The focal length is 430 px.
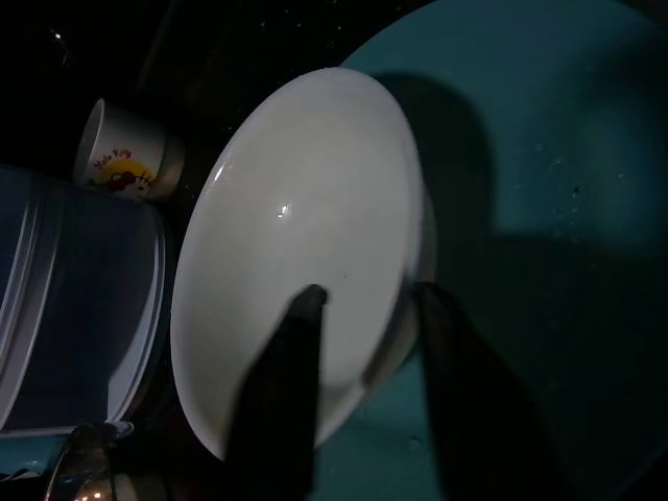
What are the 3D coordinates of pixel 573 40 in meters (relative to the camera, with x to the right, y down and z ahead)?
(0.074, -0.064, 0.135)

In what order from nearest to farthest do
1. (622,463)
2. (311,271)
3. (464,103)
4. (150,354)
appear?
1. (622,463)
2. (464,103)
3. (311,271)
4. (150,354)

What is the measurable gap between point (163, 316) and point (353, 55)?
0.24 meters

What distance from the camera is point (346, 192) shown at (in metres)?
0.19

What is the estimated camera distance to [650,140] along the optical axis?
0.380ft

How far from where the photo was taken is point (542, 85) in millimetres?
142

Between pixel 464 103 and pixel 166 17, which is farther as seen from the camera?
pixel 166 17

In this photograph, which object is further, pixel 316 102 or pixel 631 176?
pixel 316 102

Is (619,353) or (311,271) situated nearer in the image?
(619,353)

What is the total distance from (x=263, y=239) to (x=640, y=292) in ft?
0.51

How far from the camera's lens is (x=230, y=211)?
20.8cm

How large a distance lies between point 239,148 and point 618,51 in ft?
0.48

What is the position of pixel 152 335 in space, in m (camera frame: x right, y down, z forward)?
(-0.142, 0.071, 0.328)

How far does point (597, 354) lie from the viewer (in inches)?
4.43

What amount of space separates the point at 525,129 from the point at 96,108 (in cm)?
38.0

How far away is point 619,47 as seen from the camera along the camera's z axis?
4.91 inches

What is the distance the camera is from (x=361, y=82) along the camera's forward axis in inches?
5.48

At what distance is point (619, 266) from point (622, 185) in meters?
0.02

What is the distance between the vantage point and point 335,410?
0.378 ft

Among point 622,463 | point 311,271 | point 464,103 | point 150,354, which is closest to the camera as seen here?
point 622,463

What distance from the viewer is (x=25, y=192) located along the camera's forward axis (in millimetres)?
312

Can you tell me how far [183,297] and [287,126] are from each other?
9.2 centimetres

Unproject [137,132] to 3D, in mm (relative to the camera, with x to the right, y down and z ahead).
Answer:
(-168, -94, 359)
